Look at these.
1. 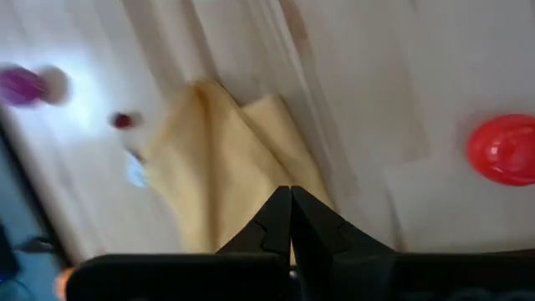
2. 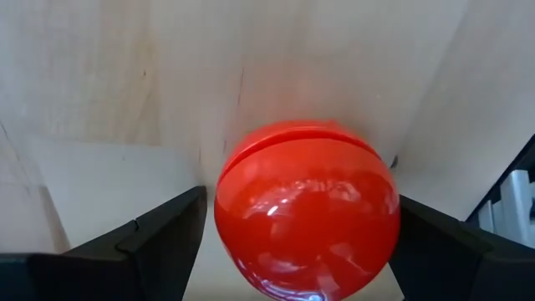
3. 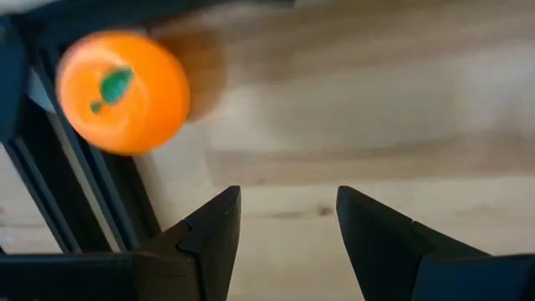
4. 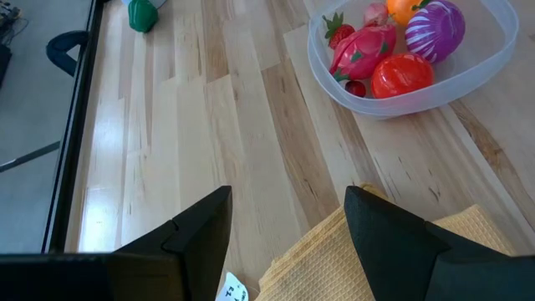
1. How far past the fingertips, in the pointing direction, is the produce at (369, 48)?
19.8 centimeters
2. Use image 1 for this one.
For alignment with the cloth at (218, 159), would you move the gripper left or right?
left
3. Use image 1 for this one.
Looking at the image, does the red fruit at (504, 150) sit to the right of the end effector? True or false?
true
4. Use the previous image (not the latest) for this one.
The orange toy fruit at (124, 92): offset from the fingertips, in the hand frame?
left by 6.5 centimeters, up by 4.2 centimeters and forward by 0.7 centimeters
